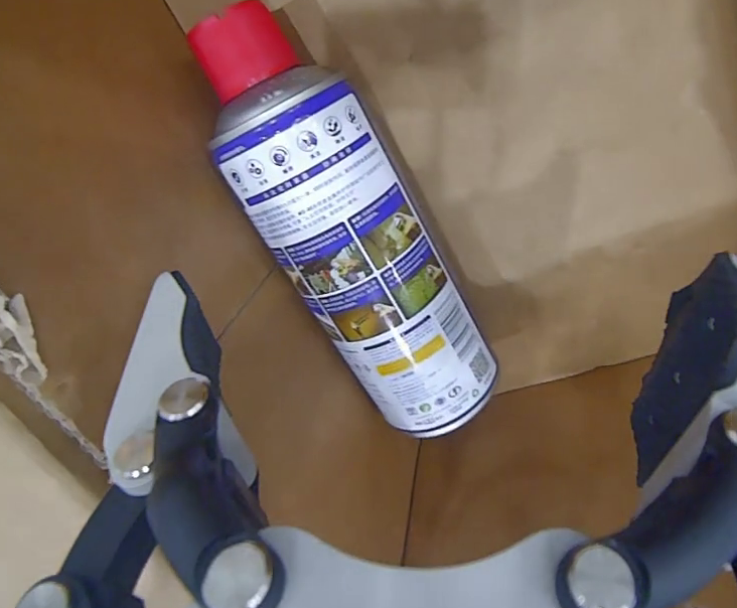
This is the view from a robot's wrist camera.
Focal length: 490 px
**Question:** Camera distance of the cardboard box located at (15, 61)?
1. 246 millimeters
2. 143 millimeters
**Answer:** 2

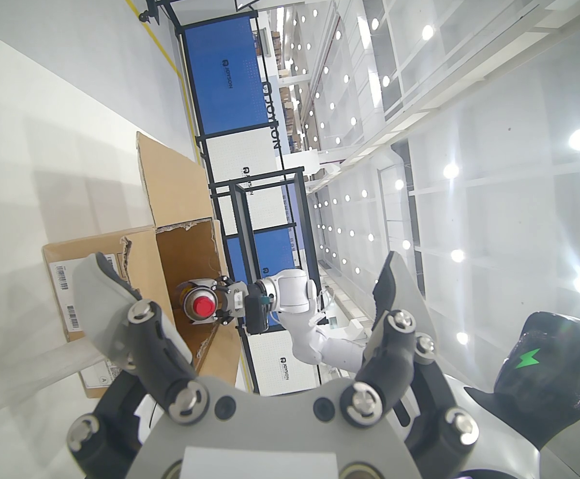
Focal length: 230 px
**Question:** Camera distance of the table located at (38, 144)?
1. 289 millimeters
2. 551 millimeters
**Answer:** 1

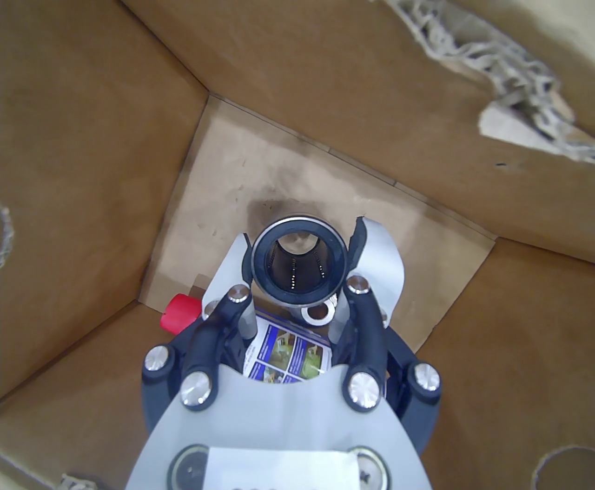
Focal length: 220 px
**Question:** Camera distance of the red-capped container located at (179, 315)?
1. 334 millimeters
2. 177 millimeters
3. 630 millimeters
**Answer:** 2

